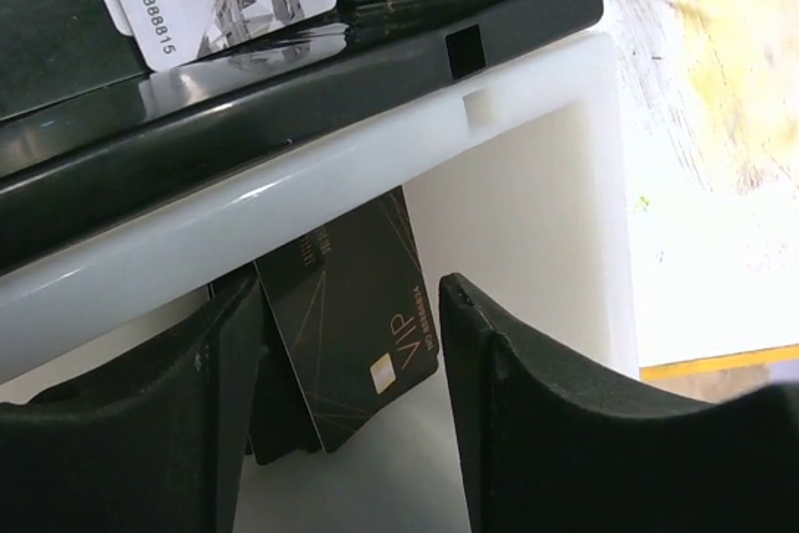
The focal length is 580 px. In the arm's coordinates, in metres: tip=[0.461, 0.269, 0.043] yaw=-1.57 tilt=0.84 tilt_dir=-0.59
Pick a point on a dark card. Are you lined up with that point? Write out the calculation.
Dark card: at (347, 295)
Going straight down, the gripper lands at: (325, 271)
Offset right in the image: about 0.007 m
Offset up in the image: about -0.008 m
Image right, in the arm's axes = (cos(yaw), sin(yaw)) = (cos(-1.57), sin(-1.57)) = (0.001, -1.000)
Image up, in the arm's axes = (-sin(yaw), cos(yaw)) = (1.000, 0.001)
Move = offset right * image right + offset up * image up = 0.007 * (0.001, -1.000) + (-0.008) * (1.000, 0.001) = (-0.008, -0.007) m
Goal = tip + move = (0.461, 0.269) + (-0.008, -0.007) = (0.453, 0.262) m
Length of the move = sqrt((-0.008)^2 + (-0.007)^2) = 0.011 m
Lined up (within 0.02 m)? 0.011 < 0.02, so yes
